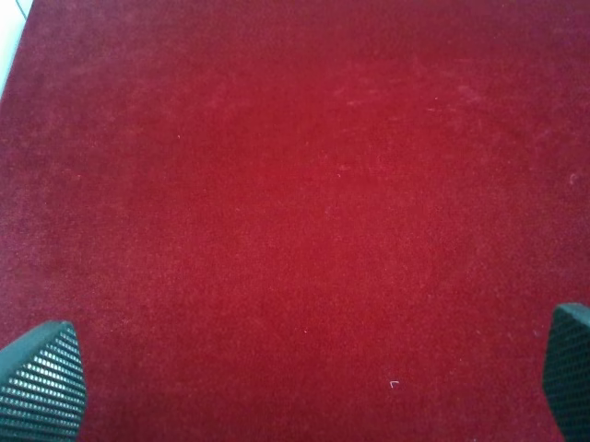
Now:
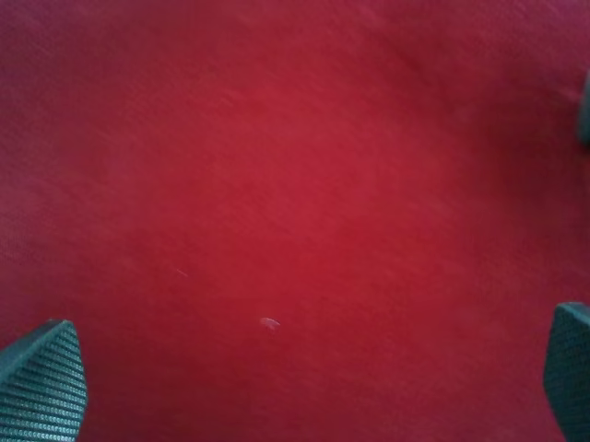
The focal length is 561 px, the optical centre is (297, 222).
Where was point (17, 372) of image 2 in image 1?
on the gripper
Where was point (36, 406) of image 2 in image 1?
on the gripper
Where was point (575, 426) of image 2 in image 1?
on the gripper
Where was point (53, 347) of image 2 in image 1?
on the gripper
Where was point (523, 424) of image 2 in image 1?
out of view
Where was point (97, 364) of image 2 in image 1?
[246, 418]
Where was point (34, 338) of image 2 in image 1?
on the gripper
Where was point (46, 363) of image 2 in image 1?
on the gripper
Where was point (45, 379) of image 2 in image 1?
on the gripper
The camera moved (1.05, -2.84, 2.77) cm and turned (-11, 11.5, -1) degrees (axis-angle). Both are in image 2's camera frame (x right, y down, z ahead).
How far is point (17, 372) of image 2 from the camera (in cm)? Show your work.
In image 1: it moves with the camera, so can't triangulate
Estimated depth ≈ 9.6 cm
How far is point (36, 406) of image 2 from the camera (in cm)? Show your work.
In image 1: it moves with the camera, so can't triangulate
Estimated depth ≈ 10.1 cm
